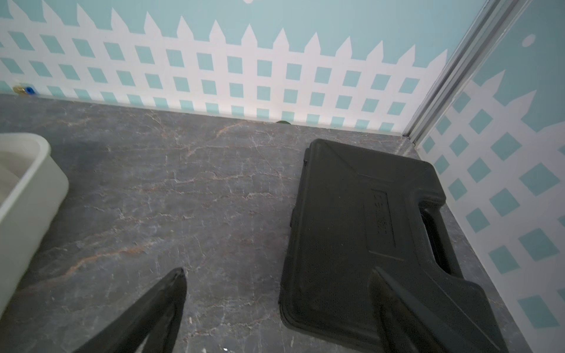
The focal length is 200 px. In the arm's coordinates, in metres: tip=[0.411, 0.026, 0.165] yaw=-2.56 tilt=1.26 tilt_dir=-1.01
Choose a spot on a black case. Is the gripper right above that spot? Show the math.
Black case: at (360, 229)
Where the gripper would land: (266, 338)
Offset right in the image ≈ 0.096 m
Offset up in the image ≈ 0.083 m
Image right, in the arm's axes = (cos(yaw), sin(yaw)) = (cos(-2.56), sin(-2.56)) = (-0.836, -0.549)
Image up, in the arm's axes = (-sin(yaw), cos(yaw)) = (0.549, -0.836)
Move = offset right · image right + offset up · image up = 0.096 · (-0.836, -0.549) + 0.083 · (0.549, -0.836) = (-0.035, -0.122) m
Goal = tip + move = (0.411, 0.026) + (-0.035, -0.122) = (0.376, -0.096) m
Length of the move = √((-0.035)² + (-0.122)²) = 0.127 m
Lined up (within 0.02 m)? 0.127 ≥ 0.02, so no
